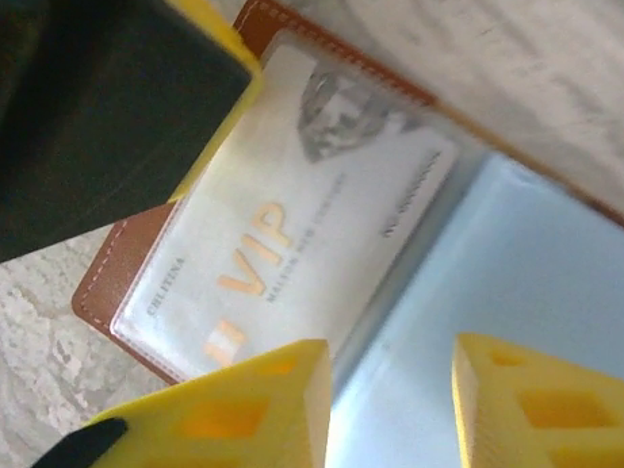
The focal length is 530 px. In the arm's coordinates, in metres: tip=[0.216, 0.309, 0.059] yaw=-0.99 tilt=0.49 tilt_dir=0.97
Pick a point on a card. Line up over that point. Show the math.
Card: at (276, 242)
Where the gripper would land: (423, 302)
Error right in the picture ≈ -0.039 m
Error up in the picture ≈ 0.015 m
Picture right, in the arm's axes = (cos(yaw), sin(yaw)) = (cos(-0.99), sin(-0.99)) = (0.549, -0.836)
Picture up, in the arm's axes = (-sin(yaw), cos(yaw)) = (0.836, 0.549)
Move = error right * picture right + error up * picture up = -0.039 * (0.549, -0.836) + 0.015 * (0.836, 0.549) = (-0.009, 0.041) m
Goal = tip + move = (0.216, 0.309) + (-0.009, 0.041) = (0.207, 0.350) m
Distance to move = sqrt((-0.009)^2 + 0.041^2) = 0.042 m
Lined up before moving (within 0.02 m)? 0.042 >= 0.02, so no
